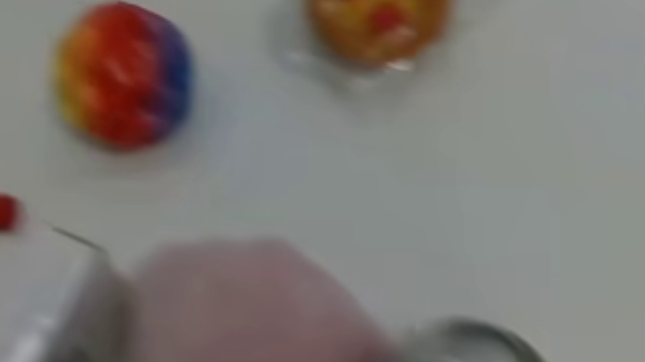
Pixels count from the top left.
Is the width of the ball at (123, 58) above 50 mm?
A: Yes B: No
A
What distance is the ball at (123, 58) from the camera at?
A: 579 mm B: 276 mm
A
